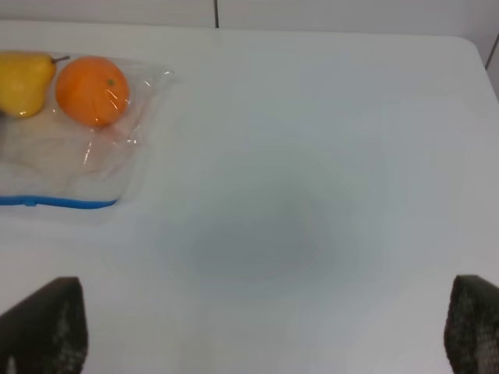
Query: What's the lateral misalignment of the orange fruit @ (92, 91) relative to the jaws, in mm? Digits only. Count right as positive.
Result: -154
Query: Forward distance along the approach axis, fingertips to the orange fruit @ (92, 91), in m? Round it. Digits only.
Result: 0.40
